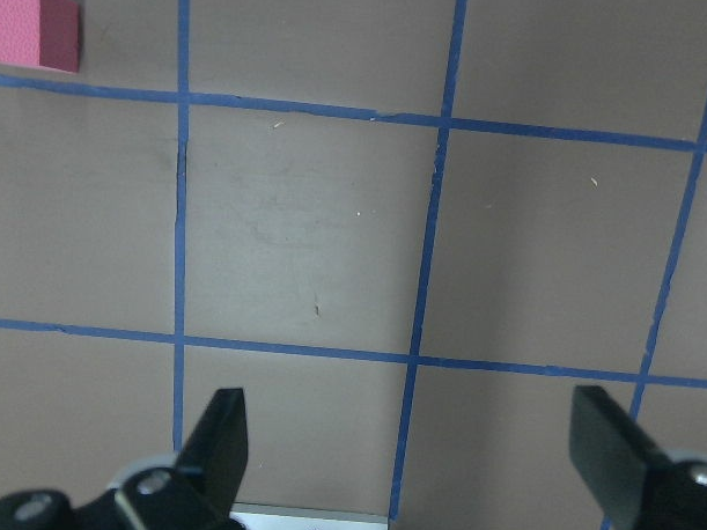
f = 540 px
Say whether point x=388, y=486 sits closer to the lens than the pinkish-red block does. Write skip for anything that's not in the picture.
No

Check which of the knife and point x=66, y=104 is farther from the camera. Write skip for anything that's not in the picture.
skip

Give me the depth of point x=205, y=216. Give it in inches.
20.8

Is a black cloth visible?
No

i need the depth for point x=697, y=468
Give it in inches.
3.8

